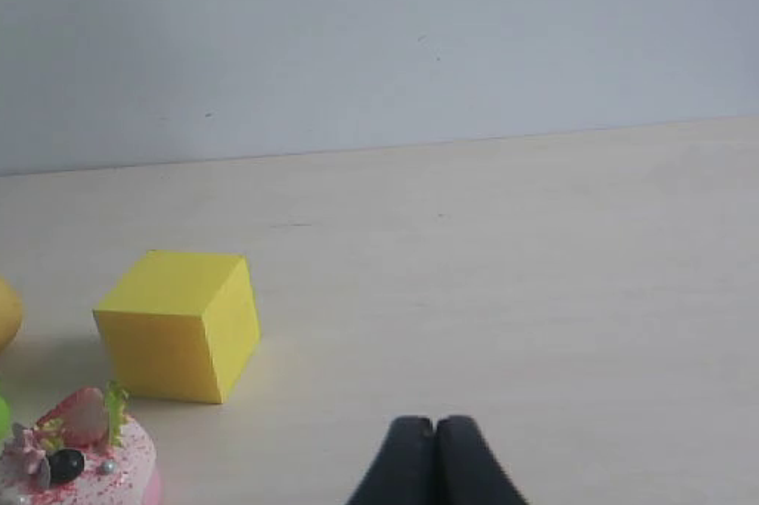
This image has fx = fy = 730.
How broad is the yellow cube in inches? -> That'd be about 3.5 in.
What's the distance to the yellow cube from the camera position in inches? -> Estimated at 14.2 in.
